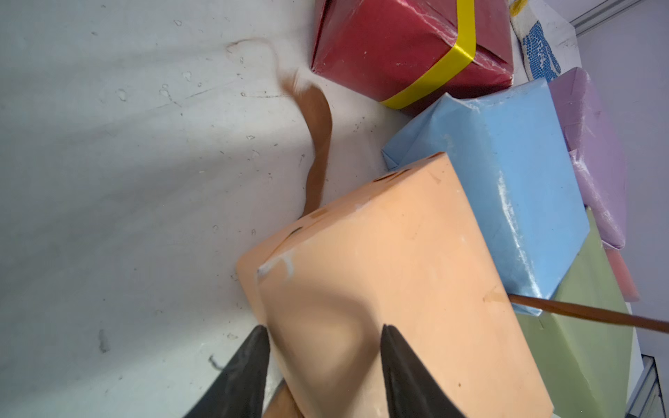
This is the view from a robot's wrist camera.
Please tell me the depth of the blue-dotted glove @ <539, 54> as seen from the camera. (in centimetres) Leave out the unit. 38.2
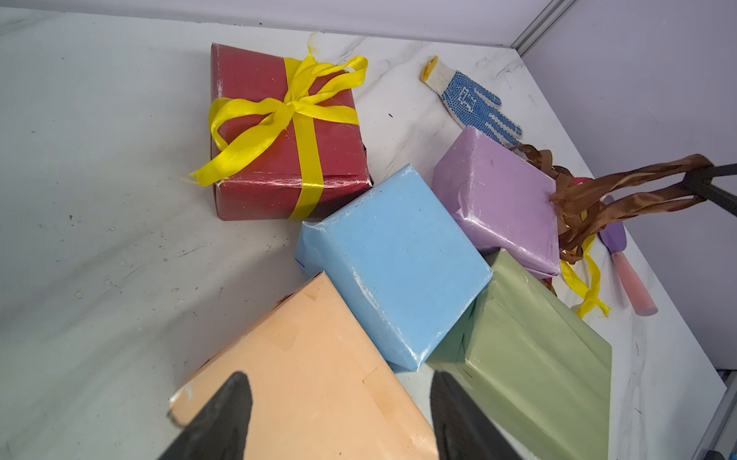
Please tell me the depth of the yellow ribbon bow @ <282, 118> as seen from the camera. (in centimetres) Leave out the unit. 24.0
